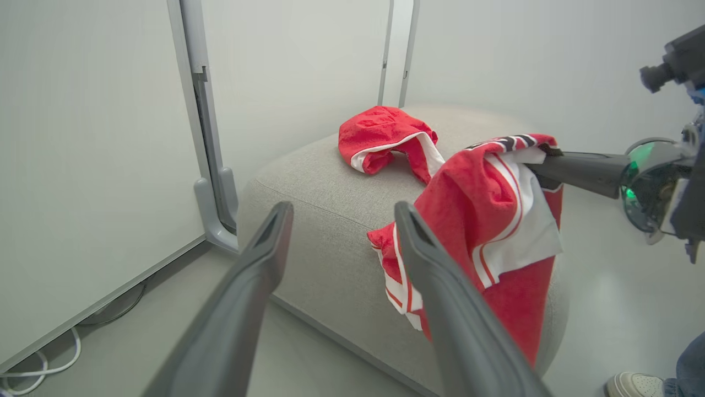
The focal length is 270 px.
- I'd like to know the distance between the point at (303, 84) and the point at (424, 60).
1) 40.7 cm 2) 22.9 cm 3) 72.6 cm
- 3
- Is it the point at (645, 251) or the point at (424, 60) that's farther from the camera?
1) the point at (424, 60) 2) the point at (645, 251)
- 1
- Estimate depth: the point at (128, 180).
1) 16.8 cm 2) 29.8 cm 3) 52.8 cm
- 3
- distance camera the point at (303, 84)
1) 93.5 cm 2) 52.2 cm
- 1
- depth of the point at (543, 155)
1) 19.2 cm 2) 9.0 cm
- 1
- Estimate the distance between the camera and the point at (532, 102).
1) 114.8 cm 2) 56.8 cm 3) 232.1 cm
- 1
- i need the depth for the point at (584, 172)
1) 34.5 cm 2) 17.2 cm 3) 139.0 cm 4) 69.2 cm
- 2
